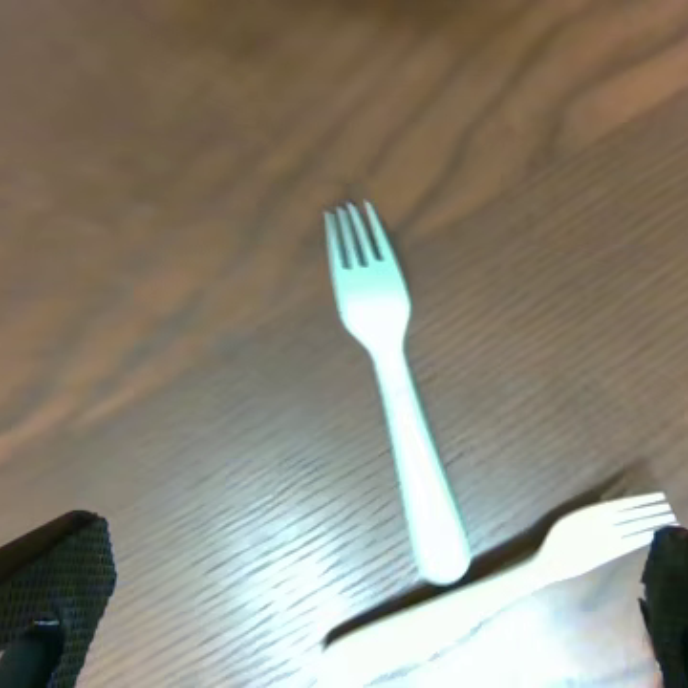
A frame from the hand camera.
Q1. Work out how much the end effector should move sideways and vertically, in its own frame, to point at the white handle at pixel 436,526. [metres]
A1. right: 0.025; down: 0.102

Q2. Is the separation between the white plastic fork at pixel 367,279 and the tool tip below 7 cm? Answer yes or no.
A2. No

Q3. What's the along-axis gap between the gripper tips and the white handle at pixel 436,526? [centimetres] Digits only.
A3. 12.6

